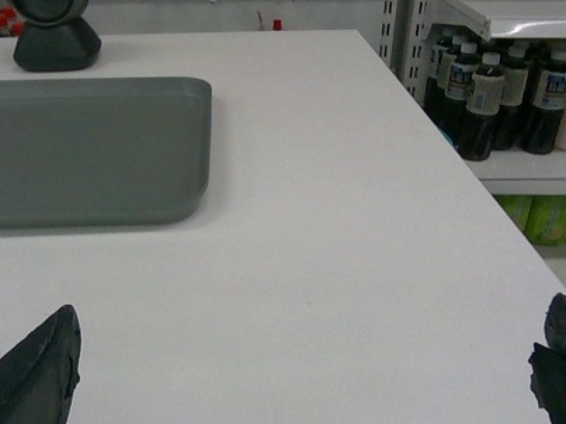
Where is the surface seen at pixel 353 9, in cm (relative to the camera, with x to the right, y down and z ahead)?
(15.5, -45.3, 124.4)

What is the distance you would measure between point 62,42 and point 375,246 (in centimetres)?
46.9

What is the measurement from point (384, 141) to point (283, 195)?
0.438 ft

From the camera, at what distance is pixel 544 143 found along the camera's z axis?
3.827ft

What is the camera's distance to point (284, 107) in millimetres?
568

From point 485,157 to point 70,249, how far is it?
963 mm

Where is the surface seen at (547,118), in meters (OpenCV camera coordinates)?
(0.525, -0.187, 1.138)

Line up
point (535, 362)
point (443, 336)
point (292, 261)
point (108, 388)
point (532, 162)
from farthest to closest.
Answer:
point (532, 162)
point (292, 261)
point (443, 336)
point (108, 388)
point (535, 362)

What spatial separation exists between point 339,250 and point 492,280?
9.3 centimetres

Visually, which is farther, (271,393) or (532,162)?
(532,162)

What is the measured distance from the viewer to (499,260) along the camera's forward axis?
0.361 m

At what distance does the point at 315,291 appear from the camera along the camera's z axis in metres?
0.332

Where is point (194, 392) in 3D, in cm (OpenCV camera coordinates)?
(-4.2, 8.5, 26.6)

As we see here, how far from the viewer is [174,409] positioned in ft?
0.847

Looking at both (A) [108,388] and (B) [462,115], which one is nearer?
(A) [108,388]

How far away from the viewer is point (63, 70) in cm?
64.7

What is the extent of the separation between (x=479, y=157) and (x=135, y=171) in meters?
0.867

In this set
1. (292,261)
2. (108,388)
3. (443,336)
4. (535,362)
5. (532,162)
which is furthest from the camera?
(532,162)

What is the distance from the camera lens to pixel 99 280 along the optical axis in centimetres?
33.4

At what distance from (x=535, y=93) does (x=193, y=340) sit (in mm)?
1045

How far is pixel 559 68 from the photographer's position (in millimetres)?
1098

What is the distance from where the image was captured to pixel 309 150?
48.7 centimetres

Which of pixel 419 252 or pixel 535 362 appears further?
pixel 419 252
